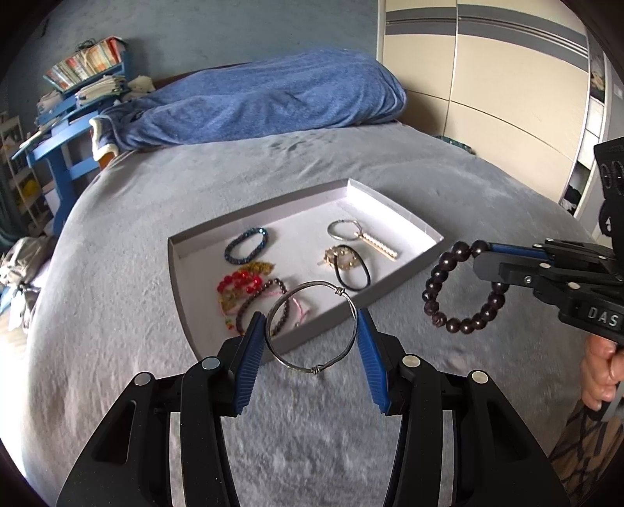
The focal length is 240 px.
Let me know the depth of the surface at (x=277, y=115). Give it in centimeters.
81.7 cm
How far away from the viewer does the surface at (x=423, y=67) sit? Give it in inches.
45.2 in
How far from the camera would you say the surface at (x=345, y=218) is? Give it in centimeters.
34.8 cm
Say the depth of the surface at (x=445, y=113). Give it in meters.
1.191 m
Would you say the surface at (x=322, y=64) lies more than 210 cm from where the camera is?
Nope
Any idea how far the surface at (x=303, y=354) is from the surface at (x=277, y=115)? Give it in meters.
0.902 m
